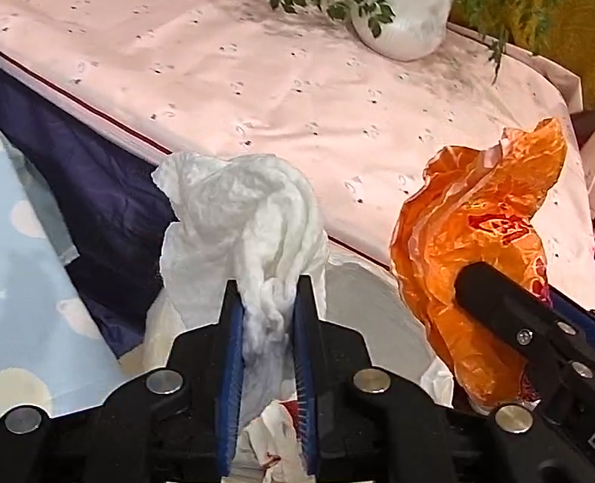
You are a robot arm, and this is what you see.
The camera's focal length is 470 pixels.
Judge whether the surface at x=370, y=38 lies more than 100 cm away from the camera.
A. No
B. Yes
A
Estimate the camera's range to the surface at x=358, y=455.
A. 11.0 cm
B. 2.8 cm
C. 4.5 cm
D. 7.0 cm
D
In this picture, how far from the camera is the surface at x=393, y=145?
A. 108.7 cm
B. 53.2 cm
B
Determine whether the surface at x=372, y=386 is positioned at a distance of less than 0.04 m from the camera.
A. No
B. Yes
A
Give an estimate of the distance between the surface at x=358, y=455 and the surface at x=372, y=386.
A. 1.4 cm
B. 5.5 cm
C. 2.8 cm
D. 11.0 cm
A
